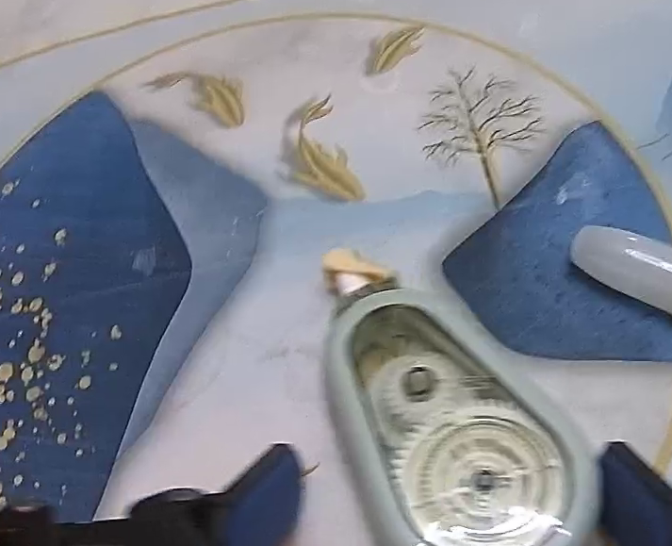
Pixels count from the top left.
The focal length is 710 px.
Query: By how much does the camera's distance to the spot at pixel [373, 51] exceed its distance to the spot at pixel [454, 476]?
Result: 3.8 inches
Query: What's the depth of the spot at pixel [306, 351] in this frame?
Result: 7.3 inches
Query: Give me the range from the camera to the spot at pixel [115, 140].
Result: 9.6 inches
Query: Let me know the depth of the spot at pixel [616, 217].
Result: 7.7 inches
